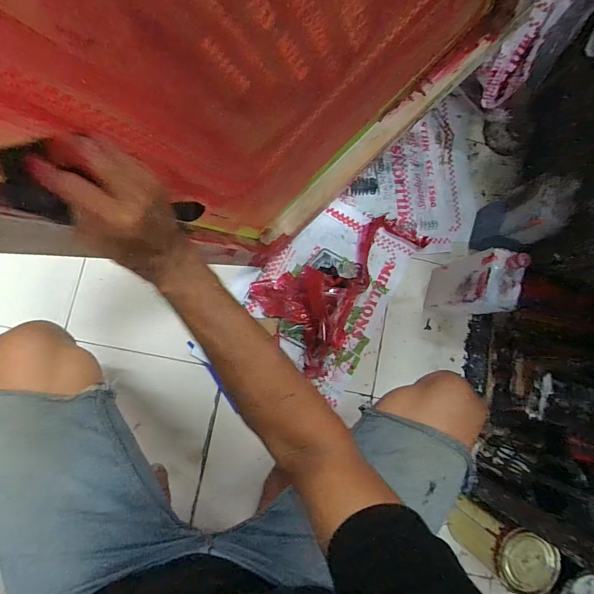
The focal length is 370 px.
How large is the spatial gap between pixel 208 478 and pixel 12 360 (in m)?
0.39

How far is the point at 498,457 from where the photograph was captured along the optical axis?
69.0 cm

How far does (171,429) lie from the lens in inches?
27.00

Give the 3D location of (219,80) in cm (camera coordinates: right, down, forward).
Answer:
(-7.0, -19.5, 33.1)

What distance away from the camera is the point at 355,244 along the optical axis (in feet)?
2.51

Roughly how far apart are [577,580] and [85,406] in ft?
2.51

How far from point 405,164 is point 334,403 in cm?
52.0

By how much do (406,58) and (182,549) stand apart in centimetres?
67.9

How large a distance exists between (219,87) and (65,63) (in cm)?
13.3

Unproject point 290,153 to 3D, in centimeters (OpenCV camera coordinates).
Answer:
(-0.9, -20.1, 51.9)

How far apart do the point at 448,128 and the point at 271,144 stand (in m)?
0.53

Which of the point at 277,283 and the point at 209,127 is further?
the point at 277,283

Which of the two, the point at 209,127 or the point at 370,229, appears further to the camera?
the point at 370,229

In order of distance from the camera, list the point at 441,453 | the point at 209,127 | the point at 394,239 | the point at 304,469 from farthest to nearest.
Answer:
the point at 394,239
the point at 441,453
the point at 209,127
the point at 304,469

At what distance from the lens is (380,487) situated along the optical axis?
0.32 metres

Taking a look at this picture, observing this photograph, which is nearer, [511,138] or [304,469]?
[304,469]

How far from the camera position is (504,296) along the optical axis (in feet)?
1.93

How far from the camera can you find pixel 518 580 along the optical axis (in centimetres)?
58.7

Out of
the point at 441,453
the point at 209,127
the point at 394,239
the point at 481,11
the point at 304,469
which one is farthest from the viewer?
the point at 394,239

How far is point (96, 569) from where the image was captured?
394mm

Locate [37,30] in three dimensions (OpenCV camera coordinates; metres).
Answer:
(-0.151, -0.155, 0.213)

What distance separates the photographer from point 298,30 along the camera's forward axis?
33.9 cm

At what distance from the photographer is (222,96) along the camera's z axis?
1.140ft
